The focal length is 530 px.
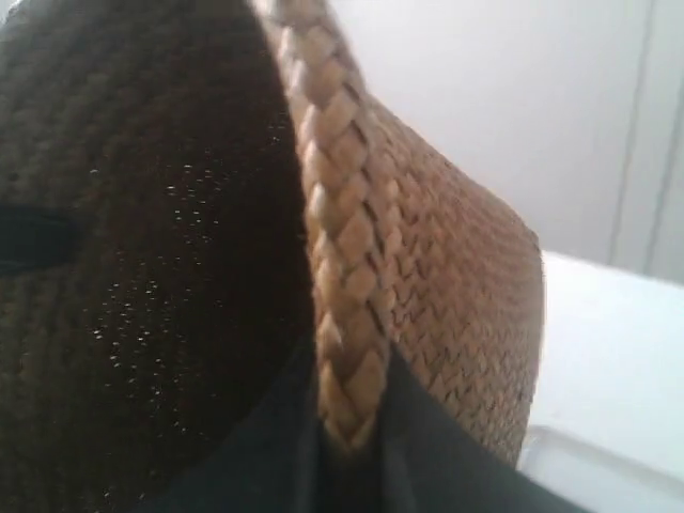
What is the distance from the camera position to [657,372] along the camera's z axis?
561 millimetres

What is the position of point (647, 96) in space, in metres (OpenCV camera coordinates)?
(0.358, -0.160, 0.622)

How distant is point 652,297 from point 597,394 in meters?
0.21

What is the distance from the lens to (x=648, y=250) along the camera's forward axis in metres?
0.70

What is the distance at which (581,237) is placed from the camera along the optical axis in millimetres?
749

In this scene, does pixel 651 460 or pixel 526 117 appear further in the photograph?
pixel 526 117

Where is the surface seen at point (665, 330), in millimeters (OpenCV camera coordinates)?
(376, 113, 617)

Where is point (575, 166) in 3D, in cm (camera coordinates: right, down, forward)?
(31.6, -9.1, 71.4)

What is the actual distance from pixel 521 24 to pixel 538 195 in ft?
0.77

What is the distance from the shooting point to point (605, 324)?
633 mm

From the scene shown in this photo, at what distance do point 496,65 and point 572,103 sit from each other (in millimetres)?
110

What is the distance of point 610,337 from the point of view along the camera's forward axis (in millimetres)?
614

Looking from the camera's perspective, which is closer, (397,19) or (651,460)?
(651,460)

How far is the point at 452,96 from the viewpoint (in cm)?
77.1

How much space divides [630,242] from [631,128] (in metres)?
0.15

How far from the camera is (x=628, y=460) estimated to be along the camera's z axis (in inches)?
18.52

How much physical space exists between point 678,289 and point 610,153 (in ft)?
0.64

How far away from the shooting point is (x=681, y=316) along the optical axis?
637mm

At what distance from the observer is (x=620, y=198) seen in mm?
696

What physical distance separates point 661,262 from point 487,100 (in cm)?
31.1
